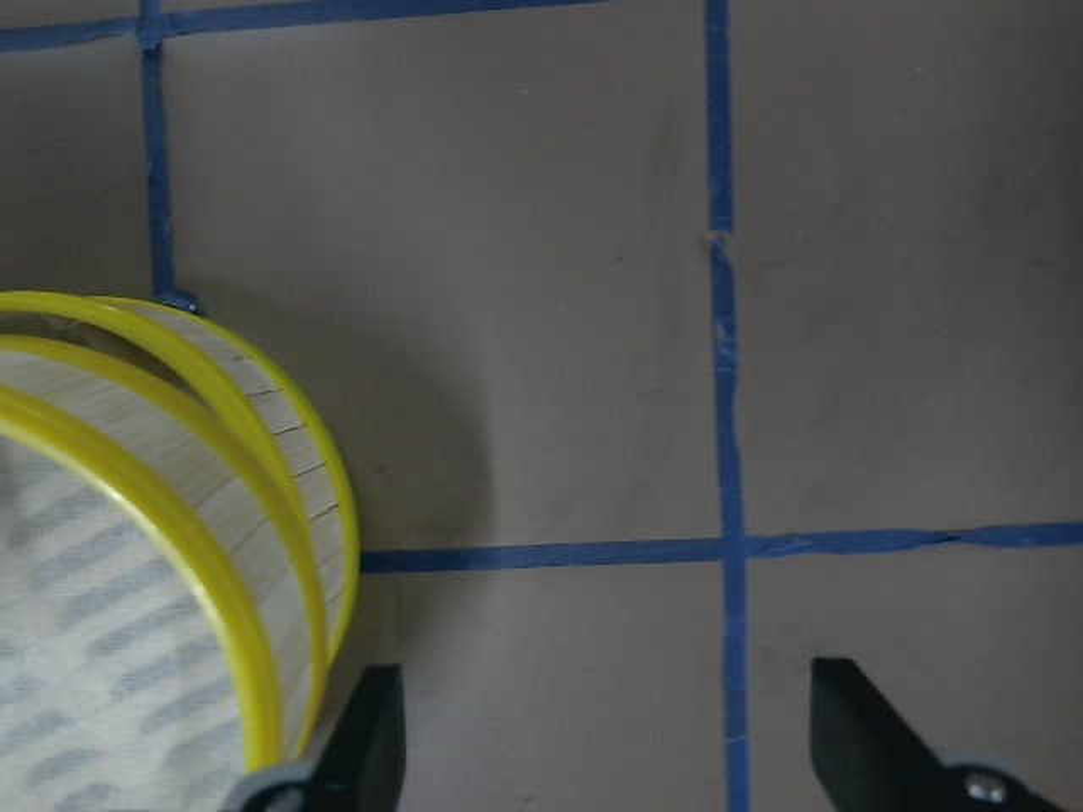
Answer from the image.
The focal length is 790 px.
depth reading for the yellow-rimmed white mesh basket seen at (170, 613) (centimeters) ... 26.5
